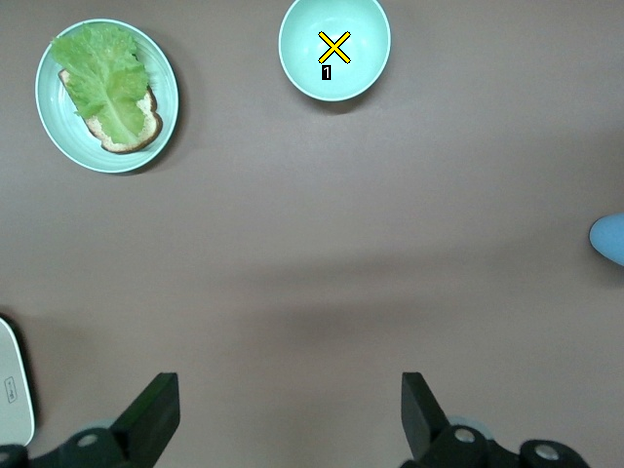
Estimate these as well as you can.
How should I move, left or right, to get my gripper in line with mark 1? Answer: Right.
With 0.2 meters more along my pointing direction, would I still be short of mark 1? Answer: Yes.
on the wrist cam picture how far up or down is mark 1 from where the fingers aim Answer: 0.28 meters up.
